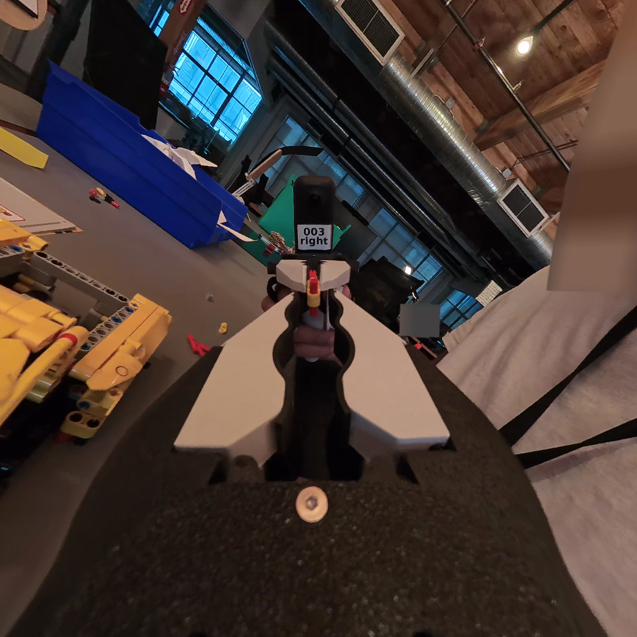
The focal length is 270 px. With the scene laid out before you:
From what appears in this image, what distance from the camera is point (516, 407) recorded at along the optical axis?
246 millimetres

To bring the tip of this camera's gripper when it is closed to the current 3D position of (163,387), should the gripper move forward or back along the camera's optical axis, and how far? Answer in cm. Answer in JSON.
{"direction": "forward", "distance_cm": 5.2}

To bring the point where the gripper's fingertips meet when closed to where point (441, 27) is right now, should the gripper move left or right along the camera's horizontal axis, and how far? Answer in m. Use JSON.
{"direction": "right", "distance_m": 1.190}

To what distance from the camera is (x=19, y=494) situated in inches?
4.46

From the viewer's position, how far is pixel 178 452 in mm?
62

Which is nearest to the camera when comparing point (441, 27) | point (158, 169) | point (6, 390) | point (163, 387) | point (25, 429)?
point (6, 390)

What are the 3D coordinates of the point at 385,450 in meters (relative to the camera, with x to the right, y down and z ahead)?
(0.016, 0.032, 0.065)

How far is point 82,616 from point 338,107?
6.037 meters

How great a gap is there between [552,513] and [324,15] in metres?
4.220

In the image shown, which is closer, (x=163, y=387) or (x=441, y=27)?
(x=163, y=387)

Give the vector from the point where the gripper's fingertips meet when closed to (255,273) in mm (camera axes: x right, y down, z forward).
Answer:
(-149, -91, 478)

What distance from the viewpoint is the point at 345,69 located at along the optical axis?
4.257 m

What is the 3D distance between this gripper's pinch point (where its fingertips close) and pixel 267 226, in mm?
1356

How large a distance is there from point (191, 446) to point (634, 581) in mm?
234

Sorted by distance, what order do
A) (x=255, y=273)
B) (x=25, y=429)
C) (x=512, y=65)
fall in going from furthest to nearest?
(x=512, y=65), (x=255, y=273), (x=25, y=429)

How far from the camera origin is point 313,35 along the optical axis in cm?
417.4

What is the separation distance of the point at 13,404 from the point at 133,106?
1.584 metres

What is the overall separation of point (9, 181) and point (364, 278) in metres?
1.379

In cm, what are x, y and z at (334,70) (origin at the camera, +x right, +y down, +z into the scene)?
(26.9, -405.7, 437.8)

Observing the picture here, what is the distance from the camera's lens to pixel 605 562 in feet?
0.494

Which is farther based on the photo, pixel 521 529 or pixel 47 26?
pixel 47 26

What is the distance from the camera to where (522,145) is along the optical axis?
3462mm

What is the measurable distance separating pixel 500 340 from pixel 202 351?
0.325m

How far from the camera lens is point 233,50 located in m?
4.800

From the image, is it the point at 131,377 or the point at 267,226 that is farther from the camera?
the point at 267,226

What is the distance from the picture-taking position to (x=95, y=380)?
4.83 inches

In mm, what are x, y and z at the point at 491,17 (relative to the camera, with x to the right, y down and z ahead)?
(1639, -2847, 2527)
